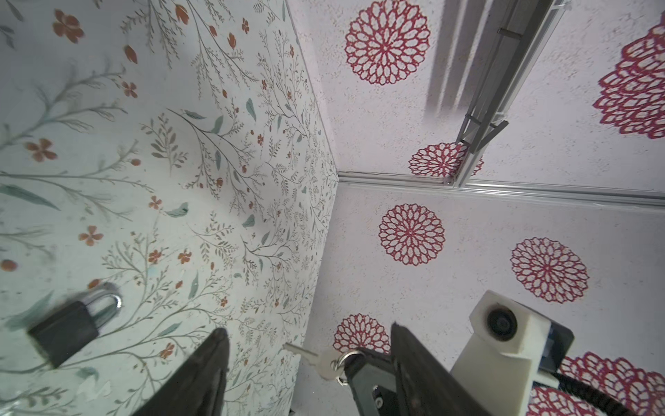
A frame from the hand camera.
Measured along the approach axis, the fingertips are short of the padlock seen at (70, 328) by 5 cm.
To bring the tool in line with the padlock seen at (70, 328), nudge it left.
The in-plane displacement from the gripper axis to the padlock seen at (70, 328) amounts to 17 cm left and 6 cm down.
